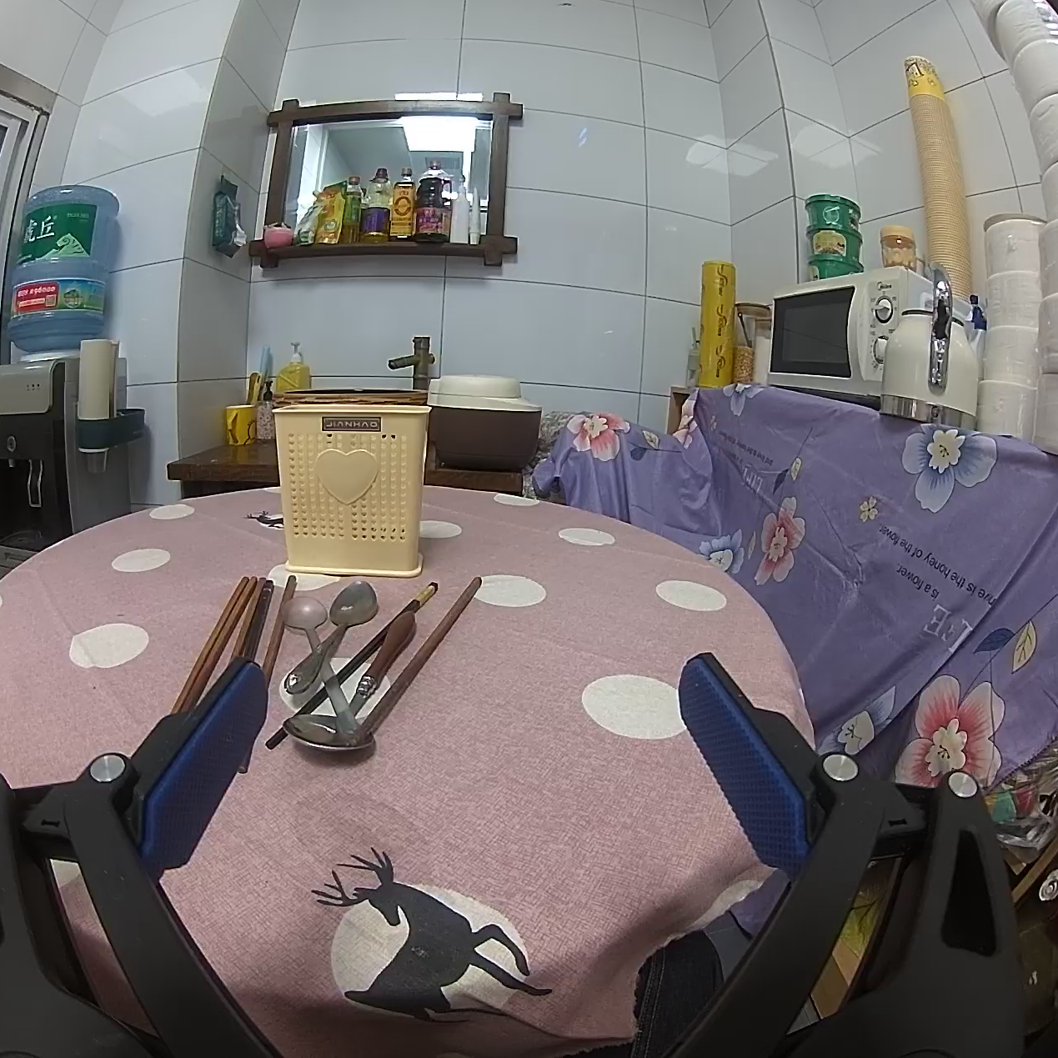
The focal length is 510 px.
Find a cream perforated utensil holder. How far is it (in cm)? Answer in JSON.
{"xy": [353, 461], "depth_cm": 44.9}
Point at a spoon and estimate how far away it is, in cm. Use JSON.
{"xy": [357, 604], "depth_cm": 38.9}
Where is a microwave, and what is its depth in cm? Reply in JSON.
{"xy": [829, 326], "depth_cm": 80.6}
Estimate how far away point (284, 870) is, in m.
0.162
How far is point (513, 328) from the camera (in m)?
1.409
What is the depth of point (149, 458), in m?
1.077
